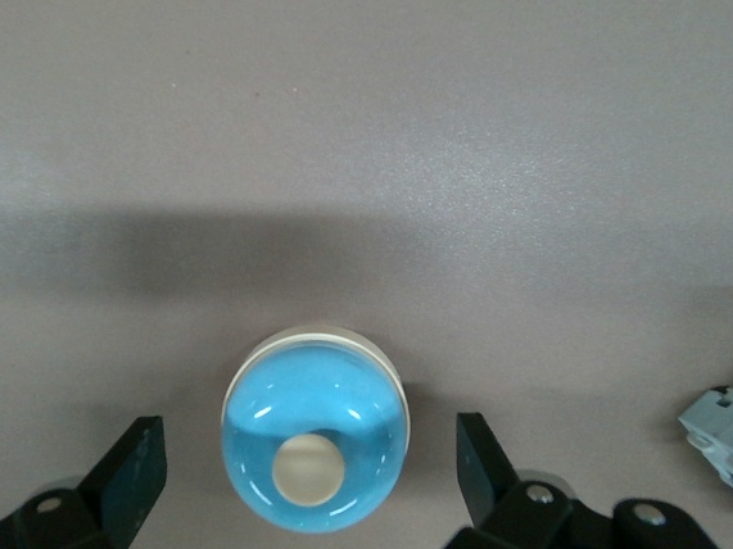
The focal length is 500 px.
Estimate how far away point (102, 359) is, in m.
0.175
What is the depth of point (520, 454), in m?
0.176
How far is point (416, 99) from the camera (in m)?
0.170
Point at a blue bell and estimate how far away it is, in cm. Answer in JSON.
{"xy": [315, 447], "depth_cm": 13.5}
